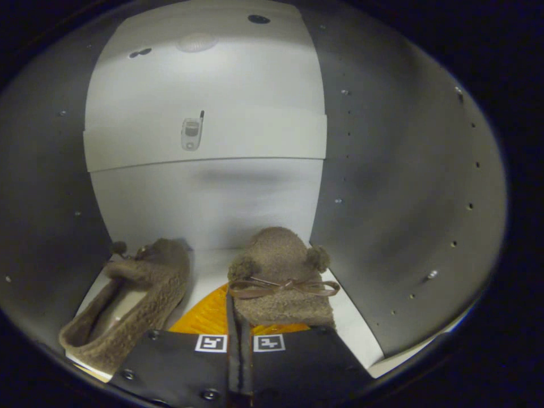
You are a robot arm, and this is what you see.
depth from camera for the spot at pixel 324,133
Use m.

0.240 m

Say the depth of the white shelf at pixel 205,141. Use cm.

20.7 cm

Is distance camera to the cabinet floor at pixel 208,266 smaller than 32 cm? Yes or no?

yes

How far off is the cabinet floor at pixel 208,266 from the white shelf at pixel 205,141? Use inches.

7.6 in

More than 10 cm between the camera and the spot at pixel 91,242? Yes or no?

yes

